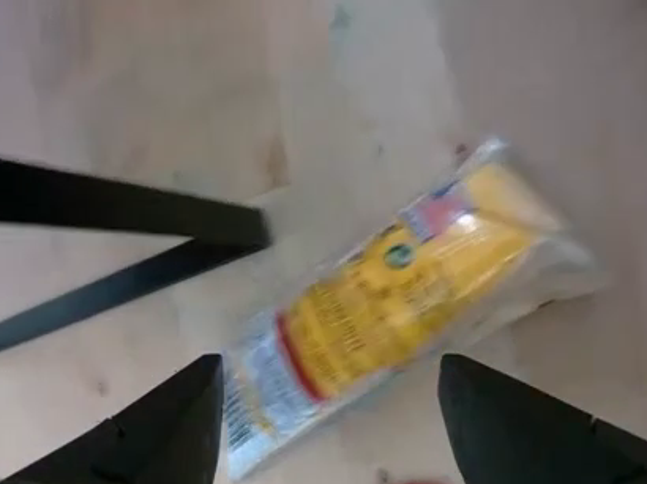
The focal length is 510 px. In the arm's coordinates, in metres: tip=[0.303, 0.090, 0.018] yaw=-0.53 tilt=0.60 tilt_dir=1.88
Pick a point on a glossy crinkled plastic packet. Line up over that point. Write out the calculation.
Glossy crinkled plastic packet: pixel (404, 301)
Where the gripper would land: (336, 369)
Error right in the image ≈ 0.016 m
Error up in the image ≈ 0.015 m
Image right, in the arm's axes = (cos(yaw), sin(yaw)) = (cos(-0.53), sin(-0.53)) = (0.863, -0.506)
Image up, in the arm's axes = (-sin(yaw), cos(yaw)) = (0.506, 0.863)
Move = error right × image right + error up × image up = 0.016 × (0.863, -0.506) + 0.015 × (0.506, 0.863) = (0.021, 0.005) m
New position = tip + move = (0.303, 0.090) + (0.021, 0.005) = (0.324, 0.095) m
Length of the move = √(0.021² + 0.005²) = 0.022 m
Lined up to begin with (within 0.02 m)? 0.022 ≥ 0.02, so no
